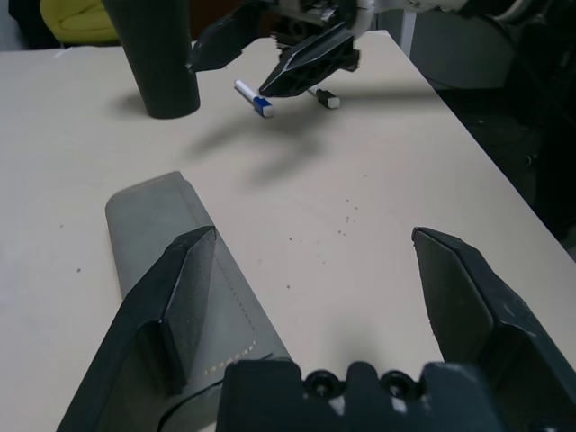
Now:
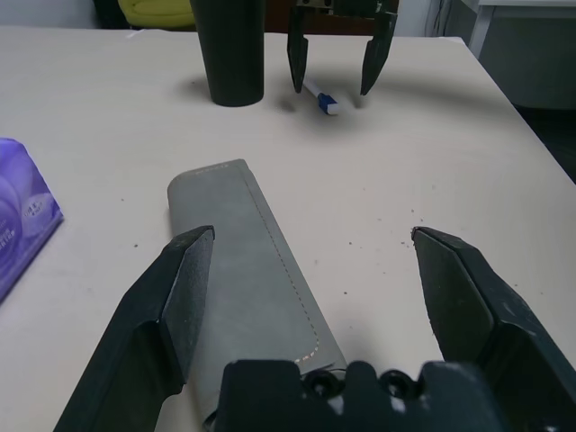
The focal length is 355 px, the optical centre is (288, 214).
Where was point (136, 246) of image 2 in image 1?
[78, 271]
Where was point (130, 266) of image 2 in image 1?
[73, 292]
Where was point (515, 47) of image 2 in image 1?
[443, 35]
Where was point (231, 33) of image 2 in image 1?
[157, 47]
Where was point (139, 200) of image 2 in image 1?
[78, 224]
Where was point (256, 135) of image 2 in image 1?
[195, 145]
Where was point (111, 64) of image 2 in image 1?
[38, 86]
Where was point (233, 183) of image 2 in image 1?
[169, 196]
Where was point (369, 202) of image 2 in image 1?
[306, 198]
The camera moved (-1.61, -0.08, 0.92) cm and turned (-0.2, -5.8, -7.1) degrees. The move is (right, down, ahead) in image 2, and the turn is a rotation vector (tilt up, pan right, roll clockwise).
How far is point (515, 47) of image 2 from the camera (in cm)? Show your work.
Same point in image 1: (443, 35)
Lens distortion: small
Without the rotation = (443, 35) rotated by (0.2, 5.8, 7.1) degrees = (511, 48)
Parallax in x = 511 - 515 = -4 px, too small to triangulate
Depth ~ 183.0 cm
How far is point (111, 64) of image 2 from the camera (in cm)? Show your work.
Same point in image 1: (38, 86)
Lens distortion: small
Without the rotation = (38, 86) rotated by (0.2, 5.8, 7.1) degrees = (104, 66)
Parallax in x = 104 - 111 = -7 px, too small to triangulate
Depth ~ 52.5 cm
